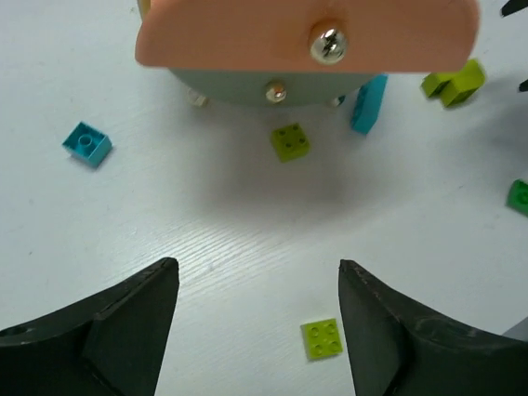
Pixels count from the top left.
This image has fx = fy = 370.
Does the lime brick seen at (321,335) have to be pushed rightward to align with the gripper, assuming the gripper remains in place? Format: JSON
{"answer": false}
one word, left or right: which side of the small teal brick seen at (87,144) is the lime brick seen at (321,335) on in the picture? Format: JSON
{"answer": "right"}
In the image, should the small teal brick seen at (87,144) move up or down to reach the lime brick seen at (321,335)? Format: JSON
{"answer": "down"}
Does forward motion of 10 centimetres put the gripper's fingertips on the far side of the point level with the small teal brick seen at (87,144)? Format: JSON
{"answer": false}
